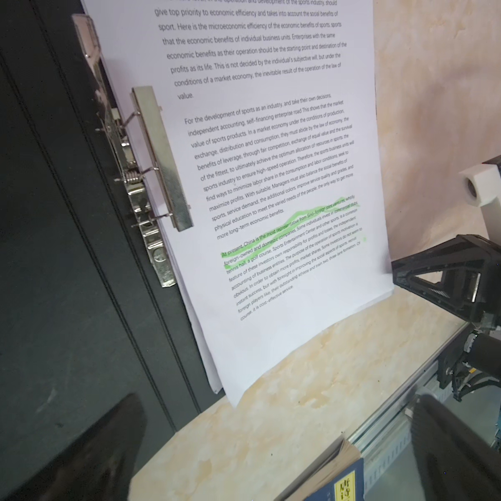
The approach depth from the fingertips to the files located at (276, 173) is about 0.155 m.
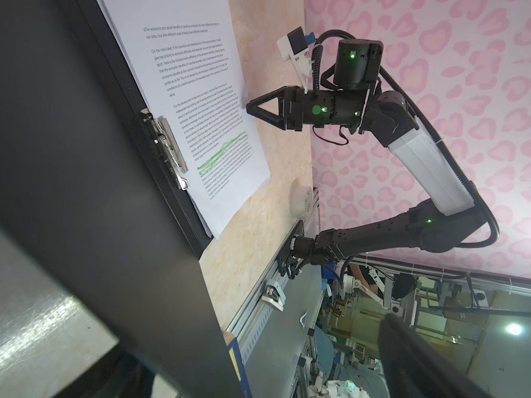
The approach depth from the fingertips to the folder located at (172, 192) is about 0.208 m.
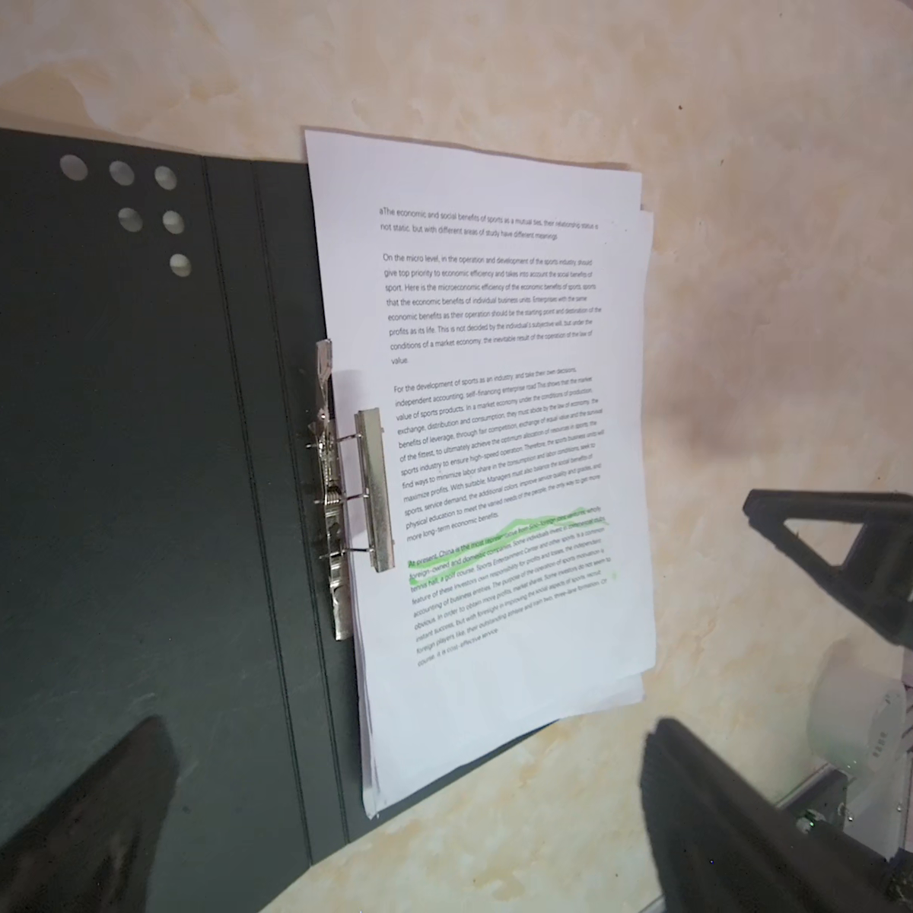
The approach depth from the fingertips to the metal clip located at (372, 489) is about 0.148 m.
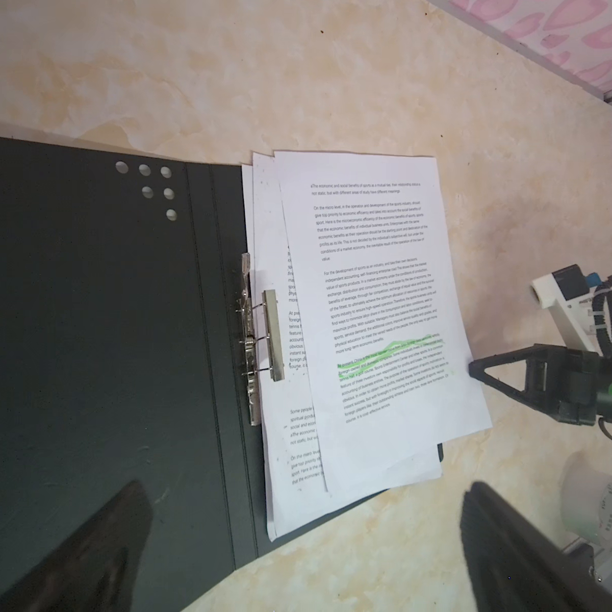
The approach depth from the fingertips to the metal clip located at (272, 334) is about 0.175 m.
